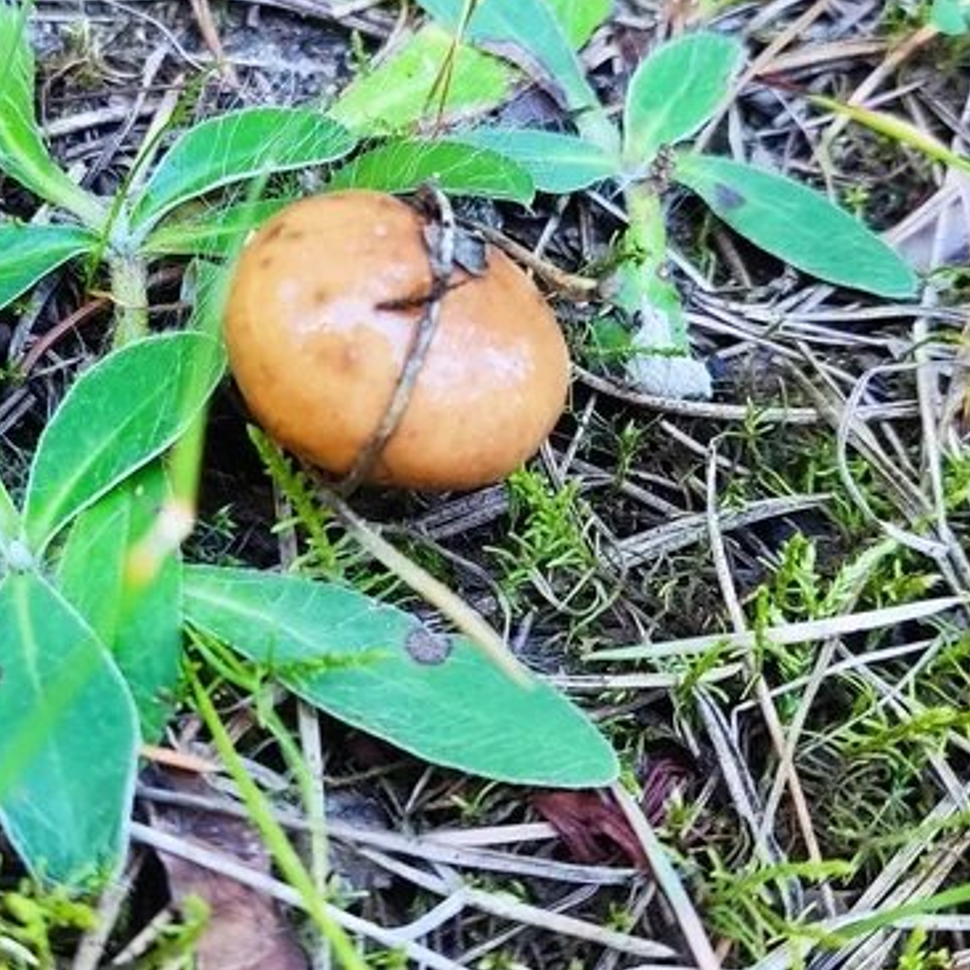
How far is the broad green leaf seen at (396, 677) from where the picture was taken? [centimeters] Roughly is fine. 21
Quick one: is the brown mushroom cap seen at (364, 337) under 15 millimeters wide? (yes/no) No
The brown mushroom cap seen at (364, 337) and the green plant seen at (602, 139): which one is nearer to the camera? brown mushroom cap
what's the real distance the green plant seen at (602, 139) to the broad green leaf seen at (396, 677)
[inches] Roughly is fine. 3
